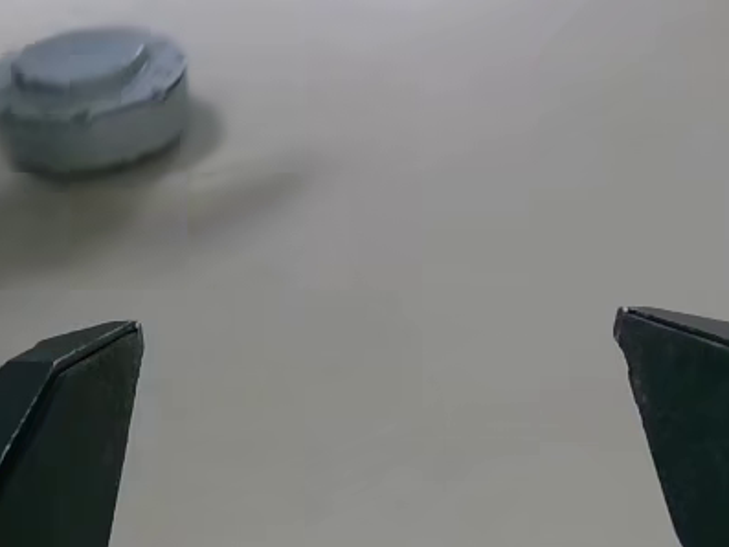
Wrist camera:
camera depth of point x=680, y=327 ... 9cm.
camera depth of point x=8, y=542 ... 6cm.
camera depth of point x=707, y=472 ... 9cm.
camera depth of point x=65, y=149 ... 28cm.
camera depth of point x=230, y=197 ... 29cm.
